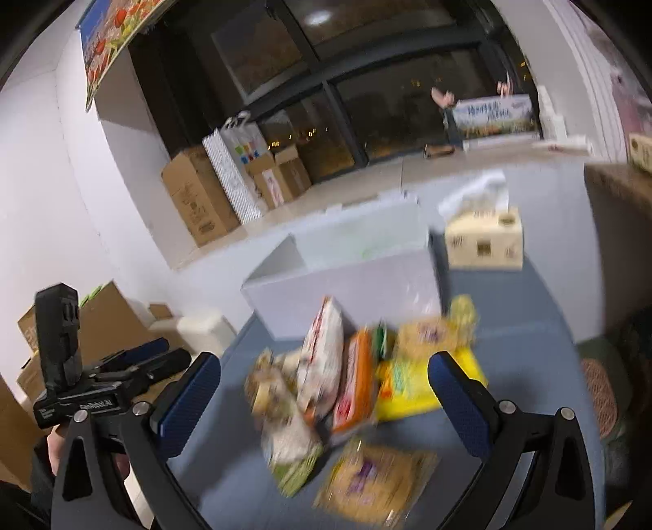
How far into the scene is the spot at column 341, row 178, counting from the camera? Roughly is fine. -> I'd say 941mm.
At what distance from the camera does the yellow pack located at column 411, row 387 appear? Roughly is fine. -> Roughly 231mm.
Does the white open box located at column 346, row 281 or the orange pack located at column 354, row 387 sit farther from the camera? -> That would be the white open box.
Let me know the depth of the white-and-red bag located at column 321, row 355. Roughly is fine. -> Approximately 270mm.
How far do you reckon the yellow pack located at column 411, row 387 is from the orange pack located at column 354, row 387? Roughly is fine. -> About 60mm, straight-line.
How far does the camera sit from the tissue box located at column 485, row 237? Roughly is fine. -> Around 318mm.
